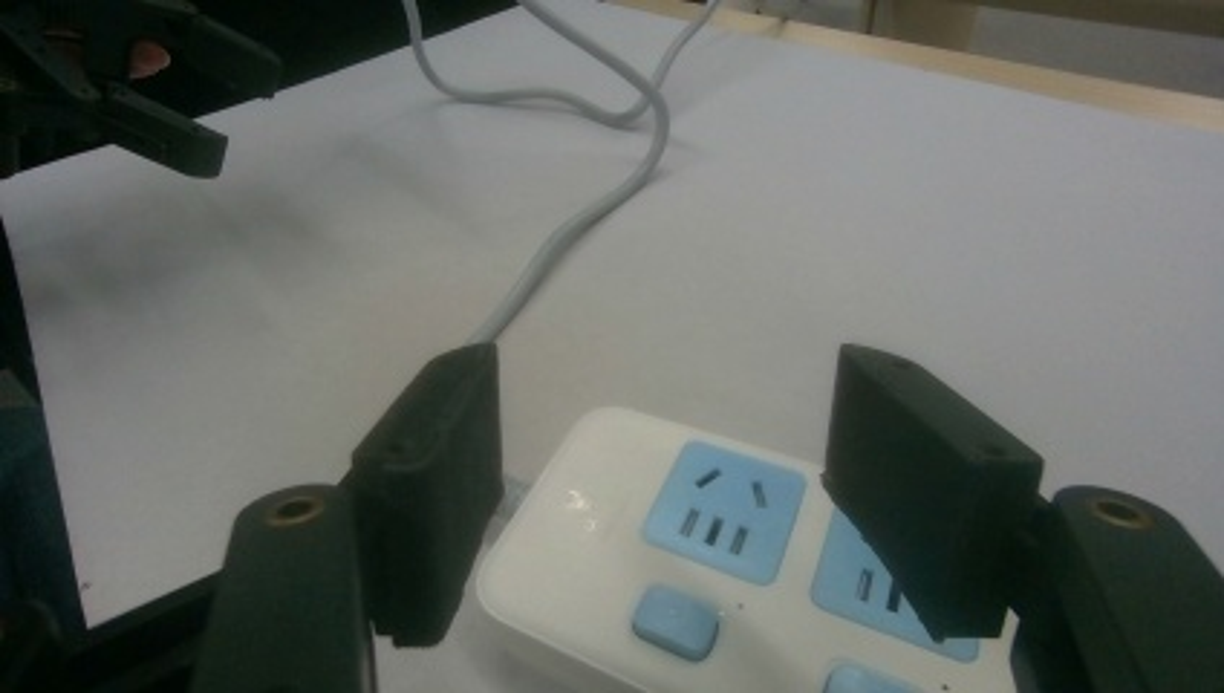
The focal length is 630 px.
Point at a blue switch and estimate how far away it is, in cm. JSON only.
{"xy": [674, 625], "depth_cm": 13.5}
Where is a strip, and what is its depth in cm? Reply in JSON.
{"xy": [694, 576], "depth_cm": 14.5}
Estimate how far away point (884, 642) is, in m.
0.129
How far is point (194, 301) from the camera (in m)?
0.307
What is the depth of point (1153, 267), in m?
0.251
